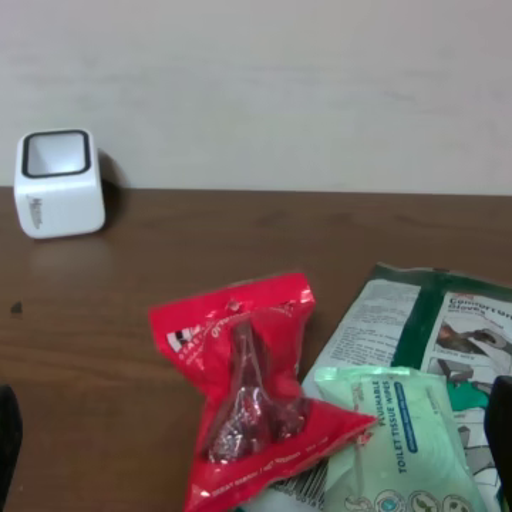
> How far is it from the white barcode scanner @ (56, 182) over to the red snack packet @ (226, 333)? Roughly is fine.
approximately 30 centimetres
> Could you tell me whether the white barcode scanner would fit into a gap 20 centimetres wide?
yes
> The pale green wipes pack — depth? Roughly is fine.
approximately 22 centimetres
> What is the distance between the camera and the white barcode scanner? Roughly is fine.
approximately 47 centimetres
